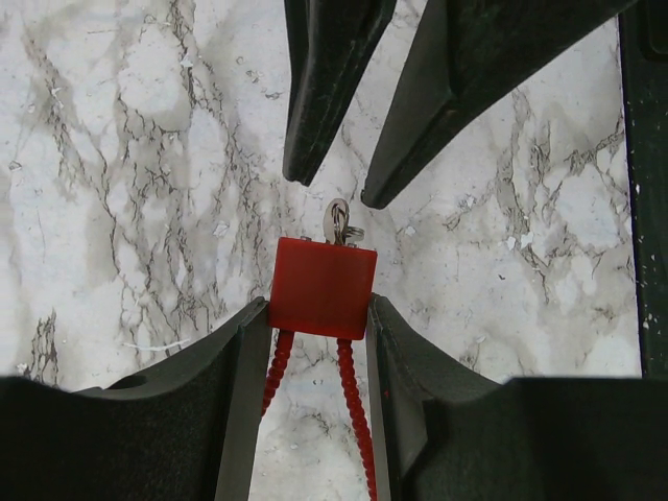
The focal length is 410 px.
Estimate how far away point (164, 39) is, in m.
0.286
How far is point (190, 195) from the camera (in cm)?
26.9
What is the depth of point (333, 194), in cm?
27.1
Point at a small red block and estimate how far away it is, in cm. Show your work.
Location: (324, 281)
Edges: (273, 281), (370, 296)
Apparent size = √((370 − 273)² + (296 − 281)²) = 98 px
Real size ≈ 3.2 cm
Depth = focal length × real size ÷ apparent size = 410 × 3.2 ÷ 98 = 13.4 cm
